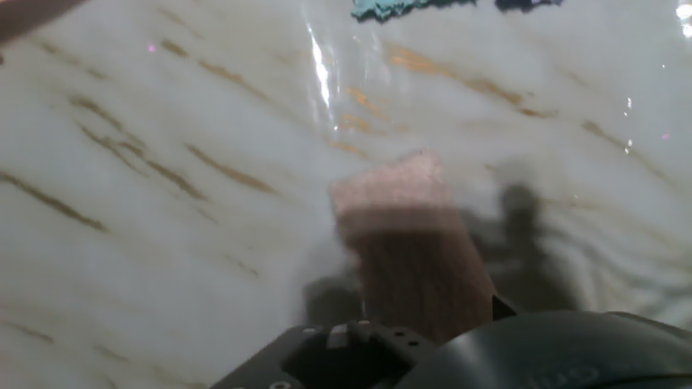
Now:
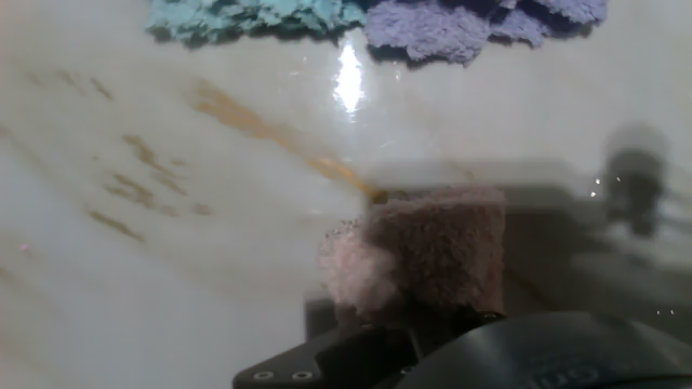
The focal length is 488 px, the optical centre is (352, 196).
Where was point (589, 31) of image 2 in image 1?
out of view
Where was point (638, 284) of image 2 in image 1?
out of view
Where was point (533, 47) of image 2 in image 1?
out of view
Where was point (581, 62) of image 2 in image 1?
out of view
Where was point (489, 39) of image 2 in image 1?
out of view
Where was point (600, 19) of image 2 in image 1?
out of view
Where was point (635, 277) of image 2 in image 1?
out of view
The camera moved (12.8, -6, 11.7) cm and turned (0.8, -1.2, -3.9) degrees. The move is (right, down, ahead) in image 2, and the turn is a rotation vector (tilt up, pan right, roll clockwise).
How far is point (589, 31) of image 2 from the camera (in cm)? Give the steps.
Match in image 1: out of view, so can't triangulate
Estimated depth ≈ 22.3 cm
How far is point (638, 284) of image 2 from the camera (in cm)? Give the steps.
Match in image 1: out of view, so can't triangulate
Estimated depth ≈ 23.5 cm
